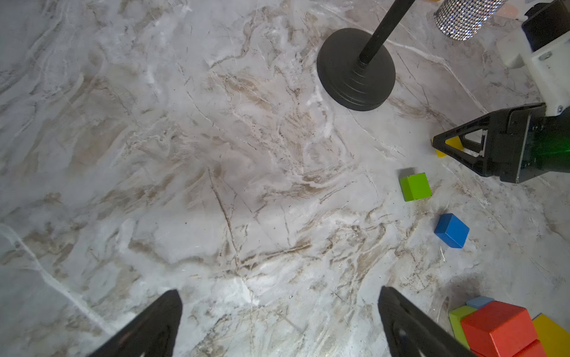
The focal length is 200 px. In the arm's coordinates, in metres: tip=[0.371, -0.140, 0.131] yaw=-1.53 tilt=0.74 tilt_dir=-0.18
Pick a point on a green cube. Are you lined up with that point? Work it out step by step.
Green cube: at (415, 186)
Where the gripper would land if lowered straight down: (255, 271)
Offset right in the image ≈ 0.198 m
Offset up in the image ≈ 0.090 m
Image right, in the arm's axes = (cos(yaw), sin(yaw)) = (cos(-1.53), sin(-1.53)) = (0.041, -0.999)
Image up, in the arm's axes = (-sin(yaw), cos(yaw)) = (0.999, 0.041)
Move = offset right * image right + offset up * image up = 0.198 * (0.041, -0.999) + 0.090 * (0.999, 0.041) = (0.098, -0.194) m
Target = tip + move = (0.371, -0.140) + (0.098, -0.194) = (0.469, -0.334) m
Length of the move = sqrt(0.098^2 + (-0.194)^2) = 0.217 m
Lined up (within 0.02 m)? 0.217 >= 0.02, so no
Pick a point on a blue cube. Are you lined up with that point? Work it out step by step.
Blue cube: at (452, 231)
Where the gripper would land if lowered straight down: (255, 271)
Offset right in the image ≈ 0.245 m
Offset up in the image ≈ 0.038 m
Image right, in the arm's axes = (cos(yaw), sin(yaw)) = (cos(-1.53), sin(-1.53)) = (0.041, -0.999)
Image up, in the arm's axes = (-sin(yaw), cos(yaw)) = (0.999, 0.041)
Move = offset right * image right + offset up * image up = 0.245 * (0.041, -0.999) + 0.038 * (0.999, 0.041) = (0.048, -0.243) m
Target = tip + move = (0.371, -0.140) + (0.048, -0.243) = (0.419, -0.383) m
Length of the move = sqrt(0.048^2 + (-0.243)^2) = 0.248 m
Lined up (within 0.02 m)? 0.248 >= 0.02, so no
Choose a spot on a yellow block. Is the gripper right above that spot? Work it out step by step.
Yellow block: at (453, 143)
Where the gripper would land if lowered straight down: (255, 271)
Offset right in the image ≈ 0.276 m
Offset up in the image ≈ 0.153 m
Image right, in the arm's axes = (cos(yaw), sin(yaw)) = (cos(-1.53), sin(-1.53)) = (0.041, -0.999)
Image up, in the arm's axes = (-sin(yaw), cos(yaw)) = (0.999, 0.041)
Move = offset right * image right + offset up * image up = 0.276 * (0.041, -0.999) + 0.153 * (0.999, 0.041) = (0.164, -0.269) m
Target = tip + move = (0.371, -0.140) + (0.164, -0.269) = (0.535, -0.409) m
Length of the move = sqrt(0.164^2 + (-0.269)^2) = 0.315 m
Lined up (within 0.02 m)? 0.315 >= 0.02, so no
